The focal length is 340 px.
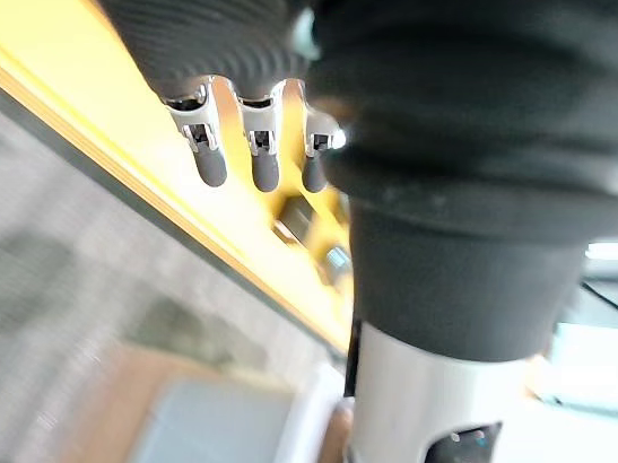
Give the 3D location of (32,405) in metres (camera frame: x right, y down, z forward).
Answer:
(-0.452, 0.285, 0.536)

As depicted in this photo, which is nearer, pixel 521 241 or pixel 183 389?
pixel 521 241

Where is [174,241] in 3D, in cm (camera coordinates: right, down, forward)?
(-30.4, 2.2, 76.2)

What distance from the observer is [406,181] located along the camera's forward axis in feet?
0.205

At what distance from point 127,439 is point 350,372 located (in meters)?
0.636

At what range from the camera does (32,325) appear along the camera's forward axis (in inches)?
21.28

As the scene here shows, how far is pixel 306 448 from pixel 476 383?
1.346ft

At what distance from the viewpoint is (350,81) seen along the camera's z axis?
0.062 m

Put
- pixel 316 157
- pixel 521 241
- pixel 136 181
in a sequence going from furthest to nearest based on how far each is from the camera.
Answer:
pixel 136 181 → pixel 316 157 → pixel 521 241

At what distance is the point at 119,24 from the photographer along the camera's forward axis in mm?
69

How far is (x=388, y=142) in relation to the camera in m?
0.064

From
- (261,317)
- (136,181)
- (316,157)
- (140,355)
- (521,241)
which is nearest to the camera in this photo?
(521,241)

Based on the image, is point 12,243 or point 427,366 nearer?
point 427,366

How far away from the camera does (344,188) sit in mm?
74

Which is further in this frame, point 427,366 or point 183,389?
point 183,389

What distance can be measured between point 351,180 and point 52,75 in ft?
1.658

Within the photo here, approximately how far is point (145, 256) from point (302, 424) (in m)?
0.477

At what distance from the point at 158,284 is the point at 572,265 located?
30.31 inches

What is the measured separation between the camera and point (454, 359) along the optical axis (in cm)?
6.8

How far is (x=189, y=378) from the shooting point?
0.580 metres

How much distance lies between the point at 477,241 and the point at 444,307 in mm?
16

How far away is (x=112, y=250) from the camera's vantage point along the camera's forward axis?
2.127 feet

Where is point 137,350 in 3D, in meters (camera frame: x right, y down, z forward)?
(-0.347, 0.240, 0.674)
